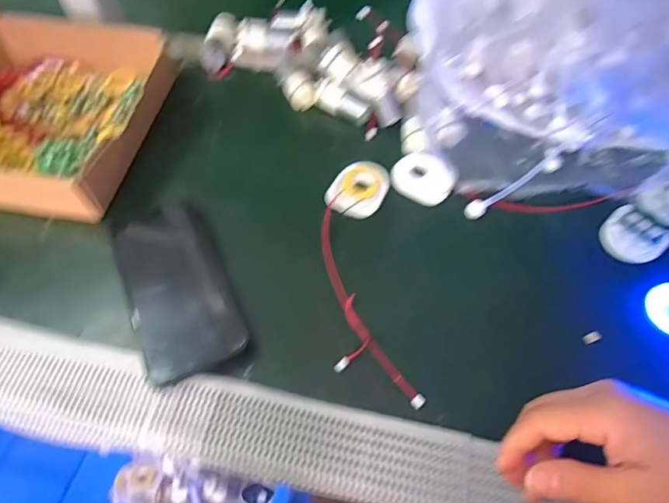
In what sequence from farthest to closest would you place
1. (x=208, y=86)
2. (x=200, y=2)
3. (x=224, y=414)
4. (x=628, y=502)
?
(x=200, y=2)
(x=208, y=86)
(x=224, y=414)
(x=628, y=502)

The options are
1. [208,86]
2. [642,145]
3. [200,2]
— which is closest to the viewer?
[642,145]

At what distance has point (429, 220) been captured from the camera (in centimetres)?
44.2

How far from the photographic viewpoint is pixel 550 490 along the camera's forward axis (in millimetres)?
255

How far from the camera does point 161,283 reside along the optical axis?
1.250 feet

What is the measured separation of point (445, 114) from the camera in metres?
0.45

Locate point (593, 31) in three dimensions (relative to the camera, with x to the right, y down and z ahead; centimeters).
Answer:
(22.7, -19.3, 41.2)

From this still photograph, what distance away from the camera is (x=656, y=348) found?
1.203 feet

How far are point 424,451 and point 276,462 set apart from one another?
0.10 m

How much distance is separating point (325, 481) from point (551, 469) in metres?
0.14

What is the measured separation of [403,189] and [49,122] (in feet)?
1.22

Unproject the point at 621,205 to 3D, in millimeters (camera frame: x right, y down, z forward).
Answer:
(269, -43, 437)

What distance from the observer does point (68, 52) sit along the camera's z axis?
53.7 centimetres

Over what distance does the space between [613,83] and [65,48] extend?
0.57 metres

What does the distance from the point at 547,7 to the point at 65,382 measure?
0.50 metres

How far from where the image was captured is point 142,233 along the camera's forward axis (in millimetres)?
412

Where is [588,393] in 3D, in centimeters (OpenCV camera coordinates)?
(14.7, 8.2, 26.8)

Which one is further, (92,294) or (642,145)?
(642,145)

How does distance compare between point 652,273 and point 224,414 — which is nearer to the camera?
point 224,414

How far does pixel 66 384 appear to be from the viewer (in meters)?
0.34

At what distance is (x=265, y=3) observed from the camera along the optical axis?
757mm

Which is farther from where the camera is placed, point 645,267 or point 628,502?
point 645,267

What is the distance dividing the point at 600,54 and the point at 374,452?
1.281 feet
